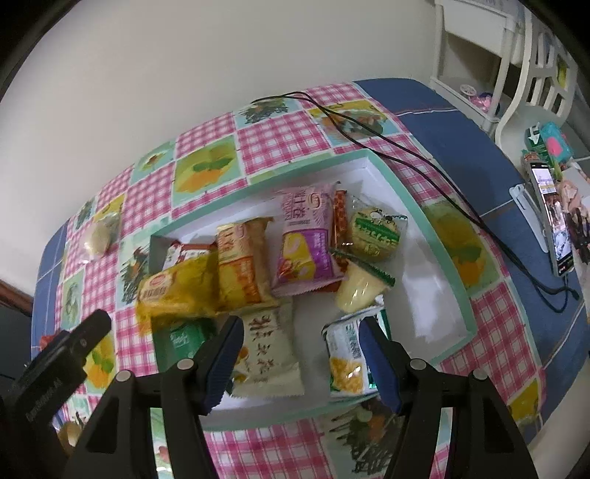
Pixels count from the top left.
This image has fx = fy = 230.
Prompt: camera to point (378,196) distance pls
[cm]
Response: about 24.2 cm

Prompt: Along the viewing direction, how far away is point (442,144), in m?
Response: about 0.268 m

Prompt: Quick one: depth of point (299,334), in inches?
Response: about 7.8 in

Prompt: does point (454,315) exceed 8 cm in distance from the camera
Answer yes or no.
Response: yes

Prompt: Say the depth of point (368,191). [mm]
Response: about 248 mm

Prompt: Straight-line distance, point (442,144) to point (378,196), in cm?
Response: about 17.2 cm

